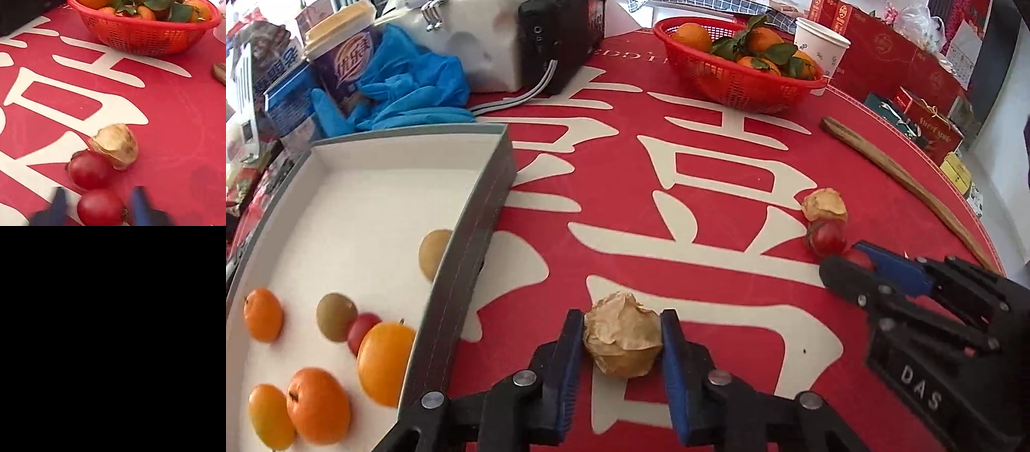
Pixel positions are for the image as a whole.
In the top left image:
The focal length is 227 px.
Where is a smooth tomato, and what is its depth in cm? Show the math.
Pixel: (100, 210)
Edges: (76, 210), (124, 210)
Apparent span = 124 - 76 = 48 px
Physical span ≈ 2.4 cm
Depth = focal length × physical span / apparent span = 227 × 2.4 / 48 = 11.3 cm
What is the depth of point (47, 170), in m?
0.14
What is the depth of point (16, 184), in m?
0.14
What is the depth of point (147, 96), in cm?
18.3
